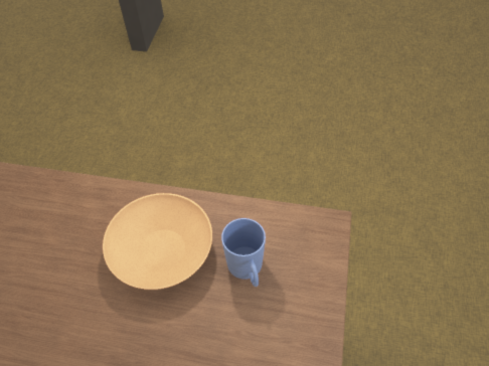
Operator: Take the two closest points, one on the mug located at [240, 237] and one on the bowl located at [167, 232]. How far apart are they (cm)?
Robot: 3.1
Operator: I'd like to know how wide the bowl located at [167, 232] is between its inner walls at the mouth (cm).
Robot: 24.5
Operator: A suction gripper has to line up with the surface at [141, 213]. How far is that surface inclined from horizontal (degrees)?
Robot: 41
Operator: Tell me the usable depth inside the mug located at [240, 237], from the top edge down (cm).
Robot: 11.5
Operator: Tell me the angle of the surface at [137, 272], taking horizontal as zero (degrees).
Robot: 34
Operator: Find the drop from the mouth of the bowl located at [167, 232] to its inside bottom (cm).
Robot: 5.8
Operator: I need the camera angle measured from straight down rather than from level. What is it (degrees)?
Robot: 37
